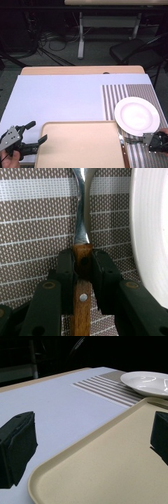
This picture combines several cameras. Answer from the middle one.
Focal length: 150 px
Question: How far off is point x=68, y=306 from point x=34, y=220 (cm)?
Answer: Straight line: 5.3 cm.

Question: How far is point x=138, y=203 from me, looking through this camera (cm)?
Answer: It's about 7.8 cm away.

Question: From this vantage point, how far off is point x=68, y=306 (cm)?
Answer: 7.2 cm from the camera.

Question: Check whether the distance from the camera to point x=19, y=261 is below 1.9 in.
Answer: no

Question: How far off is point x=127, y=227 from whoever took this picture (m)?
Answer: It's 0.118 m away.

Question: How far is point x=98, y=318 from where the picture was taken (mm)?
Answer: 129 mm or so.

